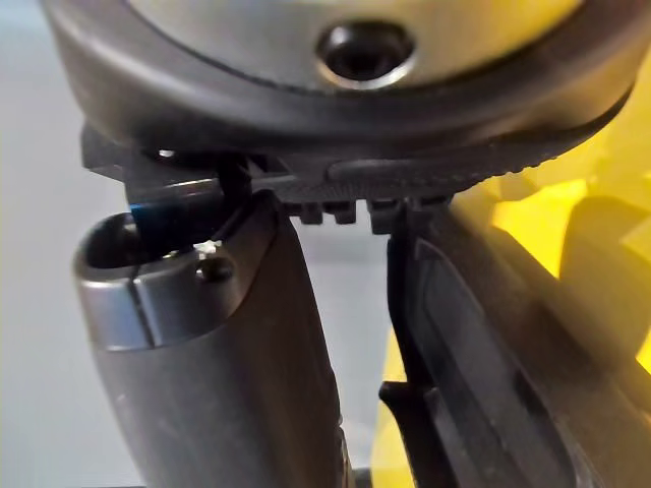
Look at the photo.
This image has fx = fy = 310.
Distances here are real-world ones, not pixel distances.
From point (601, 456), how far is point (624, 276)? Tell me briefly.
Close to 0.052 m.
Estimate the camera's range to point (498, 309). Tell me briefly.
Looks like 0.098 m.
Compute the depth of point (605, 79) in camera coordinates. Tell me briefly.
It's 0.050 m away.
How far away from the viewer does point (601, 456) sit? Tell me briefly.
Looks like 0.068 m.
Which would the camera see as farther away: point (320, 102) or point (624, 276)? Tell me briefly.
Point (624, 276), I'd say.
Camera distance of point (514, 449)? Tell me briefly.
Close to 0.099 m.
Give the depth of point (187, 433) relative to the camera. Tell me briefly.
0.057 m.
